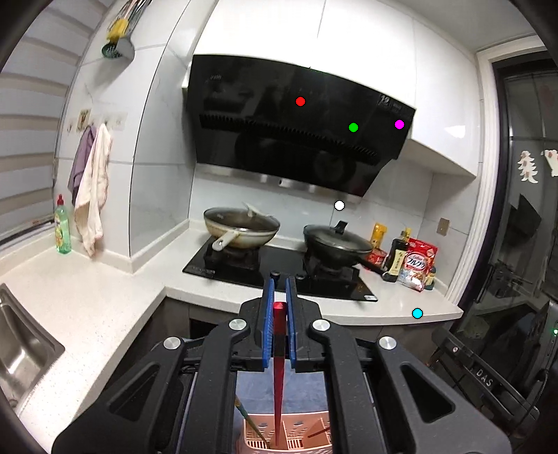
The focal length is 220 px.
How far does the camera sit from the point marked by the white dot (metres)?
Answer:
Somewhere near 1.162 m.
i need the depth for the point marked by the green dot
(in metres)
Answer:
The point marked by the green dot sits about 0.724 m away.
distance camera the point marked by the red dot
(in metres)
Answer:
Maybe 0.681 m.
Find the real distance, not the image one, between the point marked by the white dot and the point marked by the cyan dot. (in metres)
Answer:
Estimated: 0.706 m.
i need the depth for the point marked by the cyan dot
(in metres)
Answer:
Close to 0.701 m.
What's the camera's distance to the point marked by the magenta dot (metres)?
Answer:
Estimated at 0.687 m.
